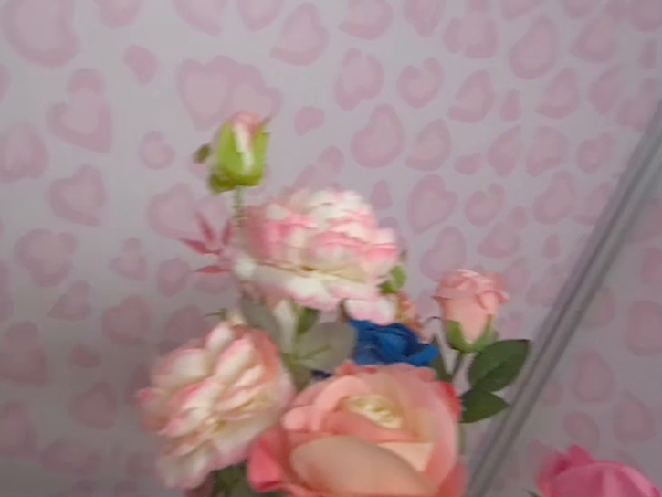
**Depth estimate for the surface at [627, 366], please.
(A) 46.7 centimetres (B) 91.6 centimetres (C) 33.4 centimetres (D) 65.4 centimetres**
(B) 91.6 centimetres

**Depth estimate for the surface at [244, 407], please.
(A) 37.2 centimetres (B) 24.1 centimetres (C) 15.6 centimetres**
(B) 24.1 centimetres

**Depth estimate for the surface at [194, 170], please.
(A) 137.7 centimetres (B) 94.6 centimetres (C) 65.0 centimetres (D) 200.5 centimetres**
(C) 65.0 centimetres

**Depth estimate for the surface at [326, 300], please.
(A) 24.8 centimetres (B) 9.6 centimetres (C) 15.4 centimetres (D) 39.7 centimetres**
(A) 24.8 centimetres

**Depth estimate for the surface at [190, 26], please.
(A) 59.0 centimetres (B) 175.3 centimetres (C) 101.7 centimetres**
(A) 59.0 centimetres

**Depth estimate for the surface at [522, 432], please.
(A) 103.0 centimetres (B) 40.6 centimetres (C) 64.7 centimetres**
(A) 103.0 centimetres

